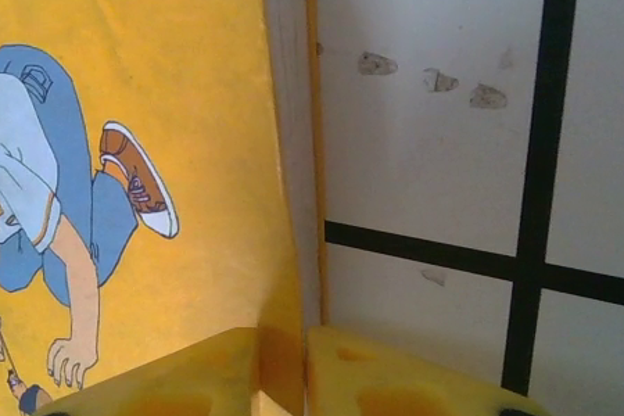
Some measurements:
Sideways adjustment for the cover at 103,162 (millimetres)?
left by 33 mm

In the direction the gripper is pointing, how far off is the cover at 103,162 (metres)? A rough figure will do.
0.02 m

